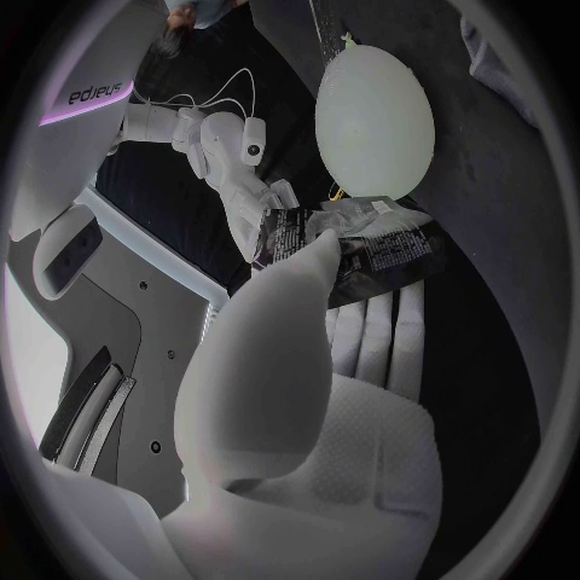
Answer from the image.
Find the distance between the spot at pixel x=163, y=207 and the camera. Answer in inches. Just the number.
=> 44.5
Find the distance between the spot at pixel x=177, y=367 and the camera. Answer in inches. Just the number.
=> 44.7
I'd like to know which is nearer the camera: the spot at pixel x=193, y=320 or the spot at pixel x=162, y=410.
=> spot at pixel x=162, y=410
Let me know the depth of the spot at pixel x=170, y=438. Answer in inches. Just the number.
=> 34.4
